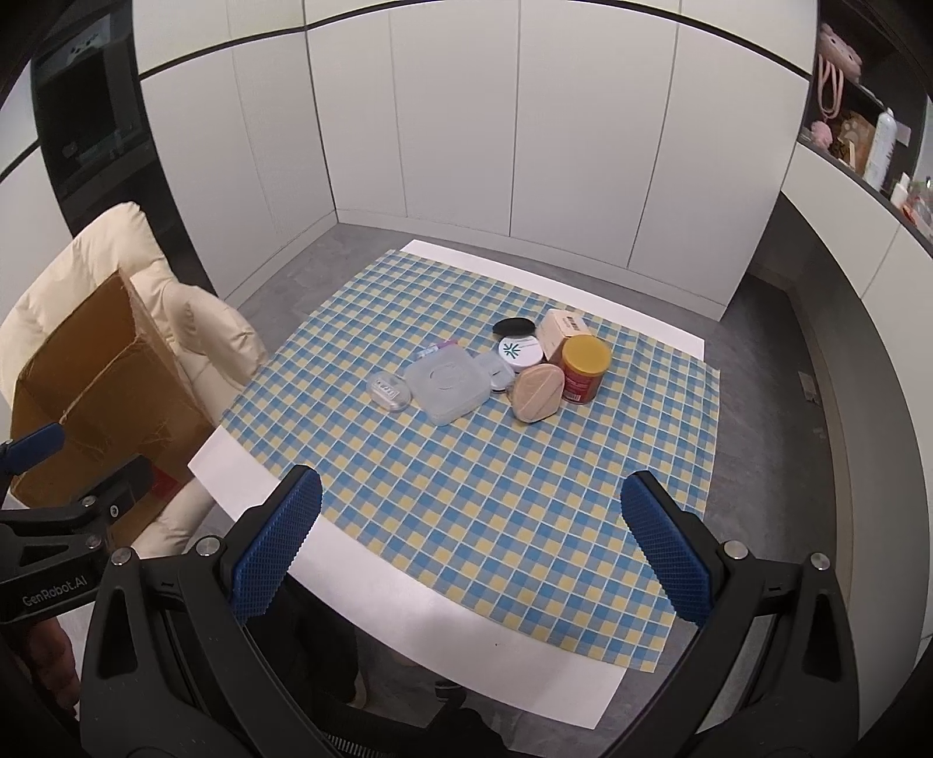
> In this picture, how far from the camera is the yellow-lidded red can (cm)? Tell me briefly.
Maybe 37.6 centimeters.
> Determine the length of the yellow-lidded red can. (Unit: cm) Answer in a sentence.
I'd say 8.0 centimeters.
